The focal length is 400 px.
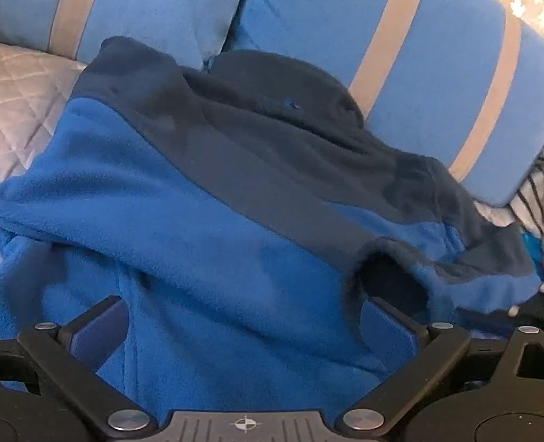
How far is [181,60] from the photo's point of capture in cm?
42.2

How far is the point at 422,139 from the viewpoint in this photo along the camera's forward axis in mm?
540

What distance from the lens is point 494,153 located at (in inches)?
22.71

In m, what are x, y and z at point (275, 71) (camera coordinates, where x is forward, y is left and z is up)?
(0.437, -0.006, 0.174)

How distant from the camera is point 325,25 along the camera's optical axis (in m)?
0.444

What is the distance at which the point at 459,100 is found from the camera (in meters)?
0.517

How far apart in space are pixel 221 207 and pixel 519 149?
0.554 m

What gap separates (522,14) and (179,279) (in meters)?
0.768

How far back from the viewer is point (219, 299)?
25.2cm

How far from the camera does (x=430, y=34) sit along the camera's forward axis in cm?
46.5

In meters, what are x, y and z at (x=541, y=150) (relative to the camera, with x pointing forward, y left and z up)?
(0.598, -0.500, 0.126)

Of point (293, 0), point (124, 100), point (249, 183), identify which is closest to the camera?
point (124, 100)

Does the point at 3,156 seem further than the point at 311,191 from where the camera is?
No

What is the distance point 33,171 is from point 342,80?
38.6 cm

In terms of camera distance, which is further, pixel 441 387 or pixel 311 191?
pixel 311 191

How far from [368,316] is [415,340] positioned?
0.034 meters

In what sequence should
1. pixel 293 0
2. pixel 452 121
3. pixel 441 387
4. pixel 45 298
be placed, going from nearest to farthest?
1. pixel 441 387
2. pixel 45 298
3. pixel 293 0
4. pixel 452 121

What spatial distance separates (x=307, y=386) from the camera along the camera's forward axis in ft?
0.806

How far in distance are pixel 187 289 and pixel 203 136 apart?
0.173 meters

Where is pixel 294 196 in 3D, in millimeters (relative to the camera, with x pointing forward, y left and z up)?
(376, -21, 24)

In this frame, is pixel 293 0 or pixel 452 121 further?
pixel 452 121

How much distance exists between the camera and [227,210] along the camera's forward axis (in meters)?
0.324

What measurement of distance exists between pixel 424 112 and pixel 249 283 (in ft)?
1.274
